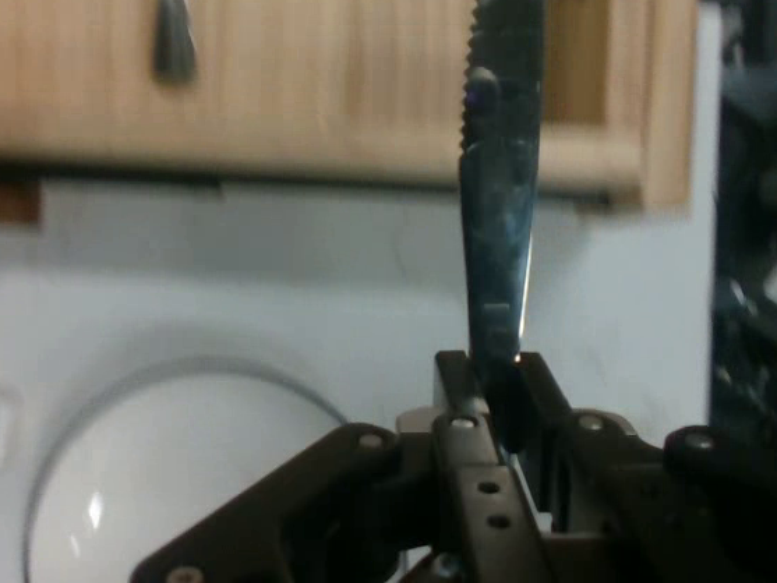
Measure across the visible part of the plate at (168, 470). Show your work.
Real size ≈ 14.1 cm
Edge pixels: (23, 551), (272, 368)
Size in pixels = √((272 − 23)² + (551 − 368)²) = 309 px
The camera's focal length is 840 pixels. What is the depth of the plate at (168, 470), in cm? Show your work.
Distance = focal length × real size / size in pixels = 840 × 14.1 / 309 = 38.3 cm
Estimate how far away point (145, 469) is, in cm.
40.9
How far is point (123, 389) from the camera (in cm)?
41.1
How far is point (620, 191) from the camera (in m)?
0.31
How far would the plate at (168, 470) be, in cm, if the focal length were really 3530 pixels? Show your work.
Distance = focal length × real size / size in pixels = 3530 × 14.1 / 309 = 161.1 cm
